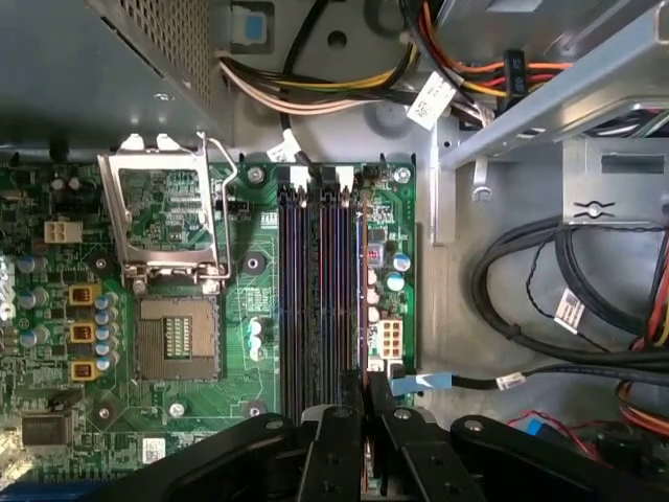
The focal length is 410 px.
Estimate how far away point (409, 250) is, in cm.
20.7
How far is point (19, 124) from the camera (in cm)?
16.8
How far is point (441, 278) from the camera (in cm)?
22.1
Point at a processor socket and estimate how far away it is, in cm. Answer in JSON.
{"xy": [179, 335], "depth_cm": 20.4}
